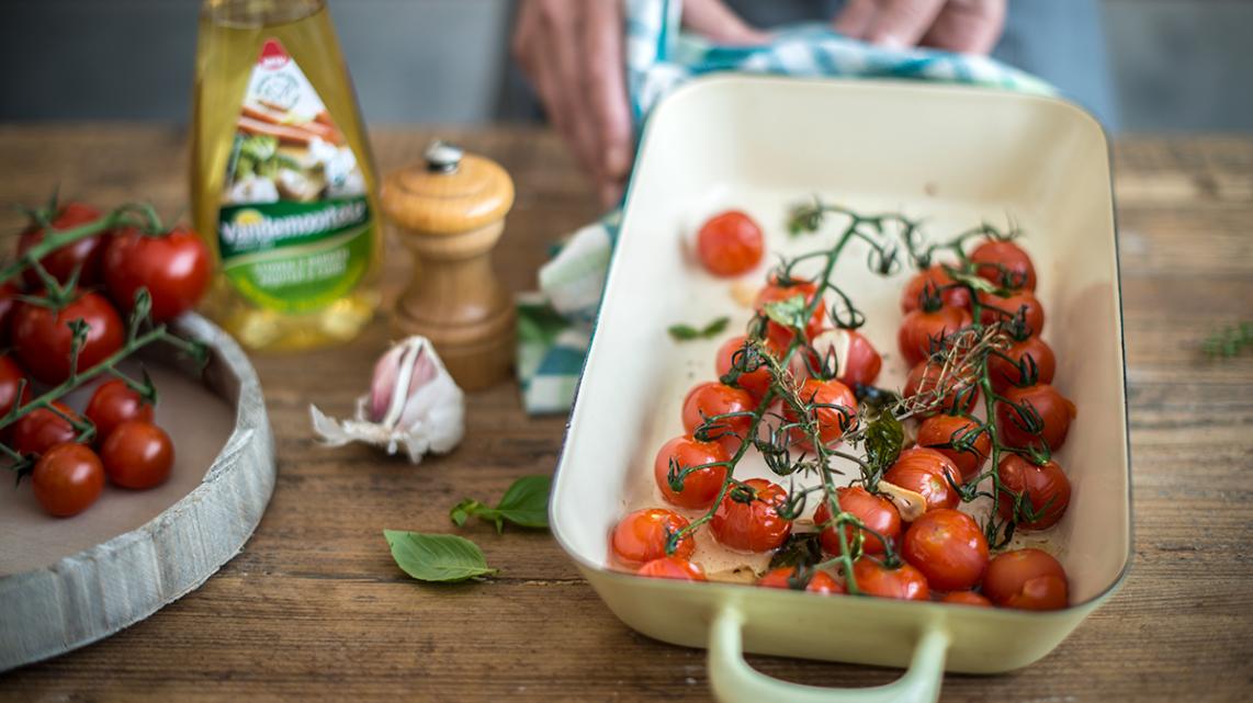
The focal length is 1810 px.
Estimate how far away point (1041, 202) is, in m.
0.893
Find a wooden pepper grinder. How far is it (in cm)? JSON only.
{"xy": [455, 260], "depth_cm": 79.6}
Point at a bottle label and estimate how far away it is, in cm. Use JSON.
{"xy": [291, 194], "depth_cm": 82.2}
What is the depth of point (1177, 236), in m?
0.936
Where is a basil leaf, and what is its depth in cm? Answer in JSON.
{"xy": [436, 556], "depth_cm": 72.0}
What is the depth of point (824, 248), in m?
0.874
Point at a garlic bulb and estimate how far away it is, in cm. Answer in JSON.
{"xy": [403, 405], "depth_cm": 77.5}
